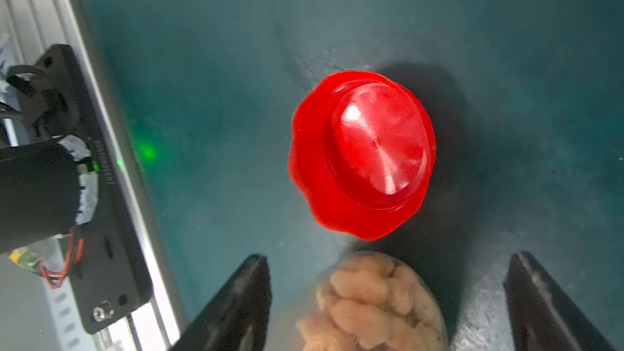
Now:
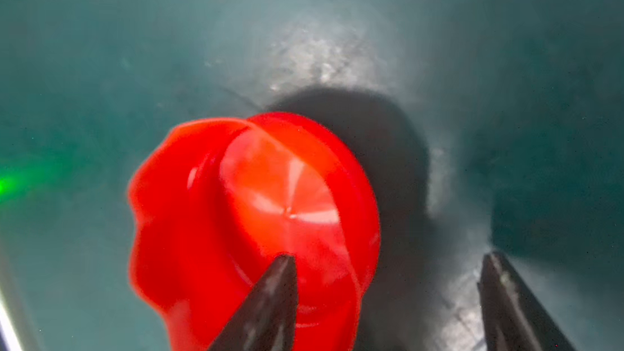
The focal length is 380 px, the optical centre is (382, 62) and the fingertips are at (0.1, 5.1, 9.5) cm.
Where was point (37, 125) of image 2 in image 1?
[194, 98]
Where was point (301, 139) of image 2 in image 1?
[392, 87]
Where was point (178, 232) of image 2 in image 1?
[314, 145]
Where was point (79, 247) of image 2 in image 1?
[218, 181]
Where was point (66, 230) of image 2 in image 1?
[209, 171]
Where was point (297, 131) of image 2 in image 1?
[392, 82]
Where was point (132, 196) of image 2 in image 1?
[293, 119]
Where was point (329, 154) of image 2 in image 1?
[408, 96]
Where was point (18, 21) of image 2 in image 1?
[185, 30]
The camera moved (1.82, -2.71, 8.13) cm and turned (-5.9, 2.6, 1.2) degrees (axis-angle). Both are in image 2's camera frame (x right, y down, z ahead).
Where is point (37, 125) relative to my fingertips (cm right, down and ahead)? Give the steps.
In image 1: (194, 98)
Lens distortion: small
With the camera's turn undone = (194, 98) rotated by (5.9, -2.6, -1.2) degrees = (173, 63)
Parallax in x = 173 − 37 = 136 px
Pixels from centre = 173 − 382 = -209 px
Depth = (focal length × move right − pixels from centre × move ahead) / parallax = (380 × 1.82 − (-209) × 8.13) / 136 = (691.6 − (-1699.17)) / 136 = 2390.77 / 136 = 17.6 cm
Right of the camera ≈ -16.1 cm
Down from the camera ≈ 2.7 cm
From the fingertips = (right, down, depth) − fingertips = (-16.1, 2.7, 17.6) − (0.1, 5.1, 9.5) = (-16.2, -2.4, 8.1) cm
Between the fingers? no
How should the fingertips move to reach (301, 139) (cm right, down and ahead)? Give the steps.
In image 1: (392, 87)
Lens distortion: small
With the camera's turn undone = (392, 87) rotated by (5.9, -2.6, -1.2) degrees = (375, 48)
Parallax in y = 48 − 139 = -91 px
Pixels from centre = 48 − 62 = -14 px
Depth = (focal length × move down − pixels from centre × move ahead) / parallax = (380 × (-2.71) − (-14) × 8.13) / (-91) = (-1029.8 − (-113.82)) / (-91) = -915.98 / (-91) = 10.1 cm
Right of the camera ≈ -2.2 cm
Down from the camera ≈ 1.9 cm
From the fingertips = (right, down, depth) − fingertips = (-2.2, 1.9, 10.1) − (0.1, 5.1, 9.5) = (-2.3, -3.2, 0.6) cm
Between the fingers? no
